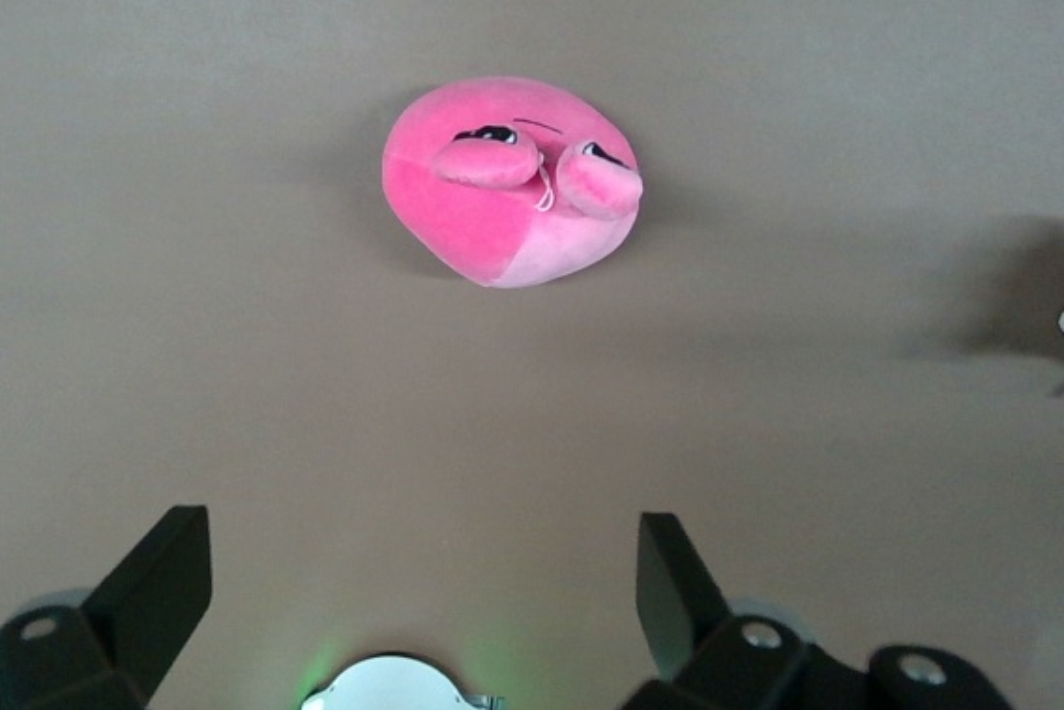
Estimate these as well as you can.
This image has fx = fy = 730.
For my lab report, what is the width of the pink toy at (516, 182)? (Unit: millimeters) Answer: approx. 162 mm
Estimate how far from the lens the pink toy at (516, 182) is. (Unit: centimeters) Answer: approx. 41.2 cm
